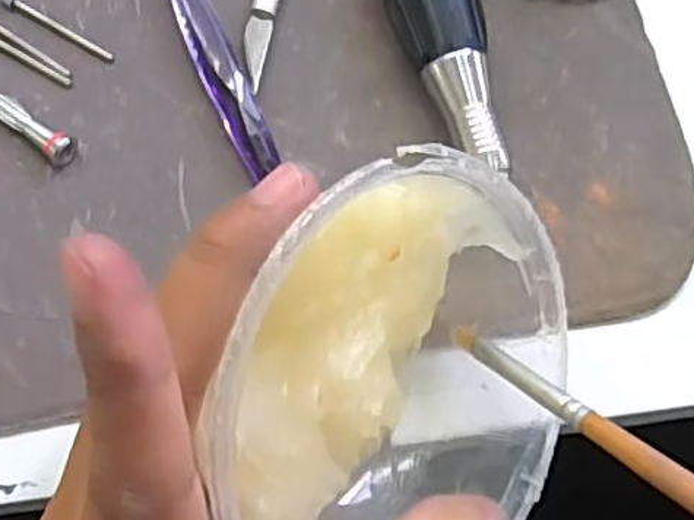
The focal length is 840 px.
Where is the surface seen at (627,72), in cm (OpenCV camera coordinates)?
(8.6, -5.8, 25.7)

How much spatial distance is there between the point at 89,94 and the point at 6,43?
0.101 feet

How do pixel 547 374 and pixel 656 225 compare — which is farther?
pixel 656 225

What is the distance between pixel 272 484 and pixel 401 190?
6.9 cm

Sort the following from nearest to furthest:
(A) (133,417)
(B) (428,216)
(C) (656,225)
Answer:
(A) (133,417), (B) (428,216), (C) (656,225)

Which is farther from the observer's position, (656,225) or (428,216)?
(656,225)

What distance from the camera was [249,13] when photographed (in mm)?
251

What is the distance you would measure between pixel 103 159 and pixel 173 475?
124 mm

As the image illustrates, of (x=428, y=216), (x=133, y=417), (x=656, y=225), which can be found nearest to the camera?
(x=133, y=417)

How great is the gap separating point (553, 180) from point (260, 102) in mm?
89

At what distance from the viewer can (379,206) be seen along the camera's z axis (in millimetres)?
183

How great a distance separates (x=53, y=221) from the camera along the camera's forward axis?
0.761 ft

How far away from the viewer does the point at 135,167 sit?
0.778 feet

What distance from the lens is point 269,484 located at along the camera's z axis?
183 millimetres

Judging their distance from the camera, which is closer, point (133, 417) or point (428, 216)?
point (133, 417)

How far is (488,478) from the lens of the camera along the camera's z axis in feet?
0.712

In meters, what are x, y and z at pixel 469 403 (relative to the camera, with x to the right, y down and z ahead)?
(0.032, 0.037, 0.228)

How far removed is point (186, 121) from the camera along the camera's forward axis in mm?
241

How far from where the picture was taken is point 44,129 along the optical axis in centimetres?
23.3

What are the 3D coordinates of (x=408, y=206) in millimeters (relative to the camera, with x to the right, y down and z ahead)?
(13, -12, 189)

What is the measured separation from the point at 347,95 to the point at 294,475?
0.381ft

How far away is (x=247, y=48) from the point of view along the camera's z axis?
0.808 feet
